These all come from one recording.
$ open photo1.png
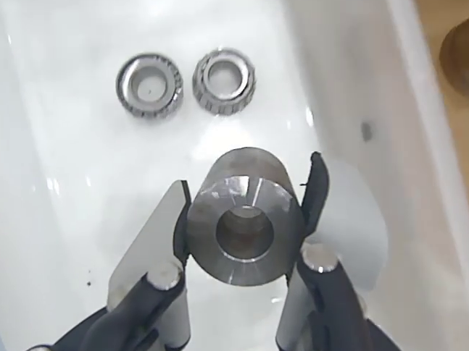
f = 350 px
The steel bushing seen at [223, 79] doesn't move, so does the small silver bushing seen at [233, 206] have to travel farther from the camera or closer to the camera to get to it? farther
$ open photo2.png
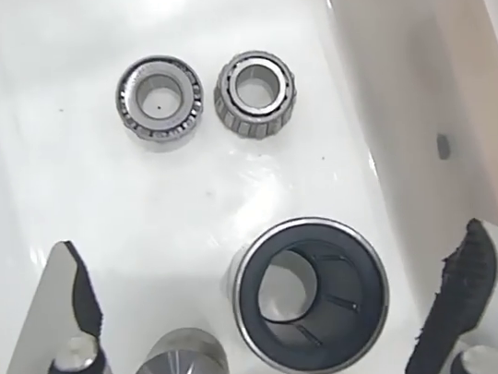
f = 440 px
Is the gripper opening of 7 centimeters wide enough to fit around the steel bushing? Yes
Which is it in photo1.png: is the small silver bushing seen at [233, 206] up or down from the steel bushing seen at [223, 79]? down
